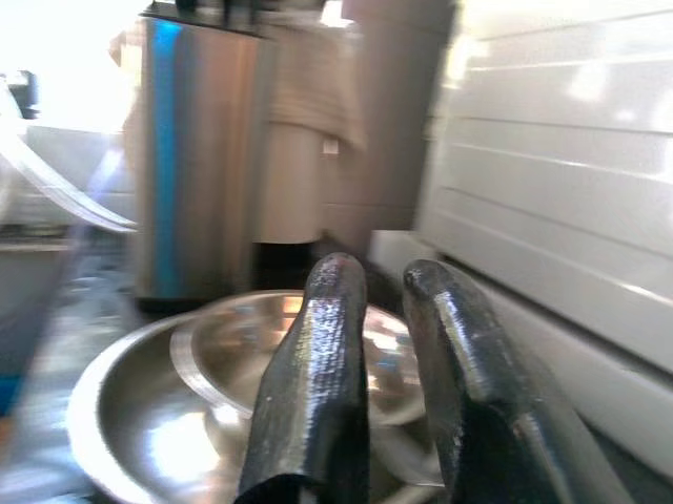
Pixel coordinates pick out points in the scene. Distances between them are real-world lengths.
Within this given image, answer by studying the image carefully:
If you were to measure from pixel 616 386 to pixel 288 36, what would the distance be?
1.434 ft

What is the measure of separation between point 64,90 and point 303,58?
29.2 cm

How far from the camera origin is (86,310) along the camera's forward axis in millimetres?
351

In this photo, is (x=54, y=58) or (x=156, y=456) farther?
(x=54, y=58)

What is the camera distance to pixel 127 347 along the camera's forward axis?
253mm

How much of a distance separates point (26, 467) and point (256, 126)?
265 mm

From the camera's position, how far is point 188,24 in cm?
31.4

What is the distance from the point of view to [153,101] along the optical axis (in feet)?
1.064

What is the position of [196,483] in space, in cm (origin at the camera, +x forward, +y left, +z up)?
(20.3, 6.6, -11.5)

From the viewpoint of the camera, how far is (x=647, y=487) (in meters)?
0.256

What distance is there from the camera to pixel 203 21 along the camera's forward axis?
0.318m

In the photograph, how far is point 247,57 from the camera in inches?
12.91

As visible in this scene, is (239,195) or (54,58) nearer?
(239,195)

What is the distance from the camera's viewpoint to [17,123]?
1.622 feet

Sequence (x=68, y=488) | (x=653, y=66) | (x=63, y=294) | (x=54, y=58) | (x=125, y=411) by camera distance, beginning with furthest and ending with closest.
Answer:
(x=54, y=58) > (x=63, y=294) > (x=653, y=66) > (x=125, y=411) > (x=68, y=488)

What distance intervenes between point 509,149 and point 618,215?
0.130 meters

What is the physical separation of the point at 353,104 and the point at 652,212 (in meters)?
0.312

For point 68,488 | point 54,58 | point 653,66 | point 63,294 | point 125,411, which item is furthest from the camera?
point 54,58

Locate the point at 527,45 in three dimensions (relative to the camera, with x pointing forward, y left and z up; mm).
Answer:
(397, -187, 193)

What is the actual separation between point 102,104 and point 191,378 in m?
0.426

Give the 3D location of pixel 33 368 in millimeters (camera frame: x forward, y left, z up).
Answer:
(274, 195, -79)

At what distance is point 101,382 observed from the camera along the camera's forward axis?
0.220 m

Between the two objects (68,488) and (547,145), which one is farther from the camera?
(547,145)
